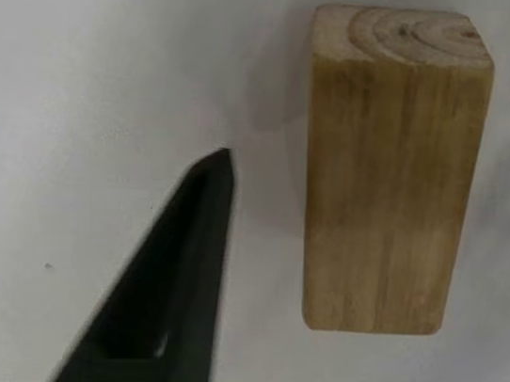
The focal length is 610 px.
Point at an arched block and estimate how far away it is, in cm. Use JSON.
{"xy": [394, 167], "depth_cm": 10.4}
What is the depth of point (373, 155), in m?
0.103
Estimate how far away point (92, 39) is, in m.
0.123
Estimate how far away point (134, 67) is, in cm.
12.6
